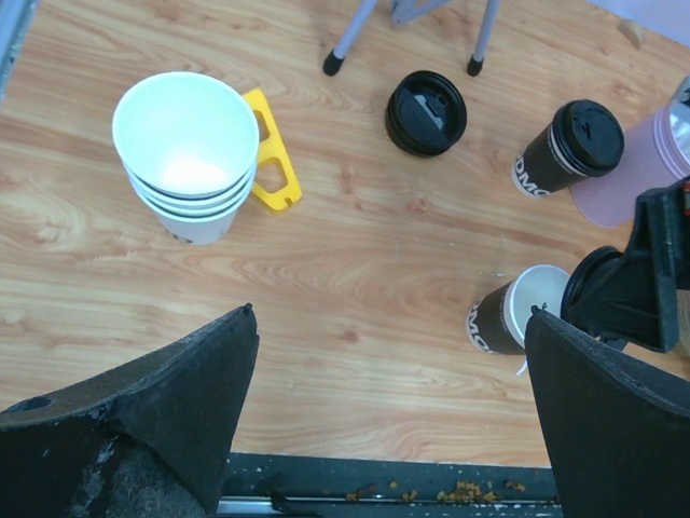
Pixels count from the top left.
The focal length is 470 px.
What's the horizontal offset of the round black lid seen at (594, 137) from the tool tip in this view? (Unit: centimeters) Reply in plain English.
That's 21.7 cm right.

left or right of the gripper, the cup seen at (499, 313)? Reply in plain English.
Right.

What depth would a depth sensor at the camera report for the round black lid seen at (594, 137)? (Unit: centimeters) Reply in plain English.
It's 50.6 cm away.

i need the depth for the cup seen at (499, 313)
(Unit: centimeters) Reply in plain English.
44.1 cm.

